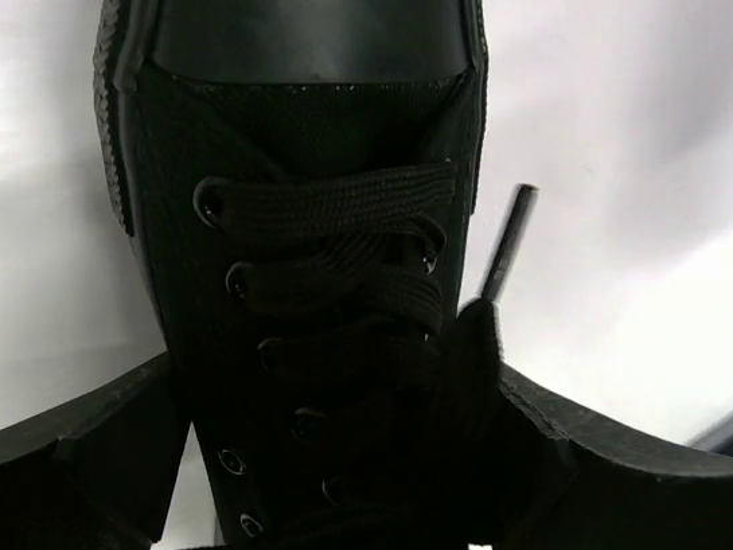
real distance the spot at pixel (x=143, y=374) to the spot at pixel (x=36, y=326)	1.4in
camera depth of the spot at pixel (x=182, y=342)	4.3in
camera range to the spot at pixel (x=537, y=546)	3.4in
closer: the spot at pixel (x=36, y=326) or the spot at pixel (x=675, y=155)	the spot at pixel (x=36, y=326)
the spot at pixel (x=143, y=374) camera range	4.6in
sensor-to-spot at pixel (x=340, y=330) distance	3.9in
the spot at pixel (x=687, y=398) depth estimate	12.0in
